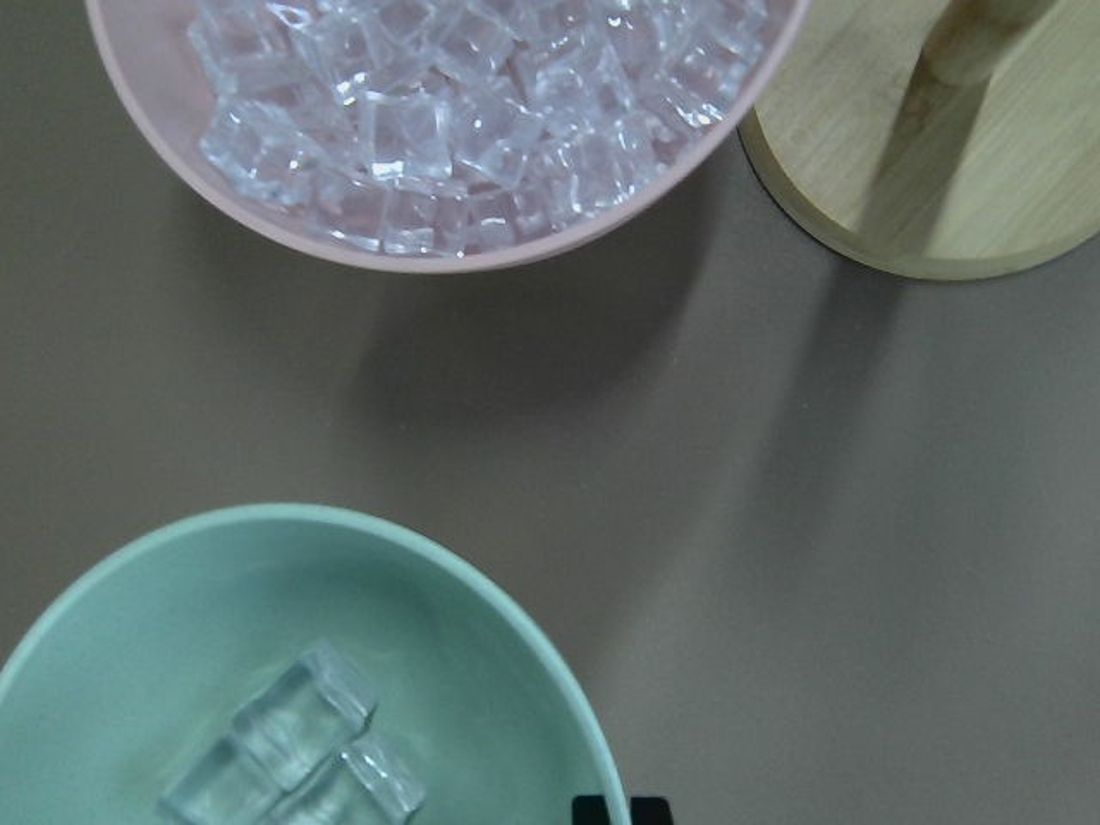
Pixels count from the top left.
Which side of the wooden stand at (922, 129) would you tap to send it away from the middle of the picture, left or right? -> left
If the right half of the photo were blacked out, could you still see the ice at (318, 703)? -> yes
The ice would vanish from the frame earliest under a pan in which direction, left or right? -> right
